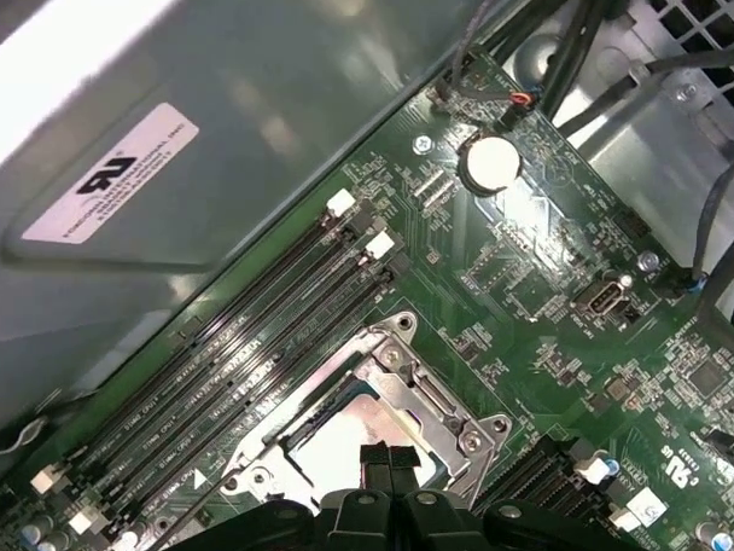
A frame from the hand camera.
How far is the motherboard at x=542, y=265 away from the spot at x=376, y=434? Answer: 0.094 m
Compare the depth of the spot at x=337, y=497 and the spot at x=376, y=434; which is closer to the camera? Answer: the spot at x=337, y=497
Distance, the spot at x=151, y=348 to the spot at x=135, y=154? Answer: 0.131 m
Checking: how far is the motherboard at x=542, y=265 from my camera right now? Answer: 0.192 m
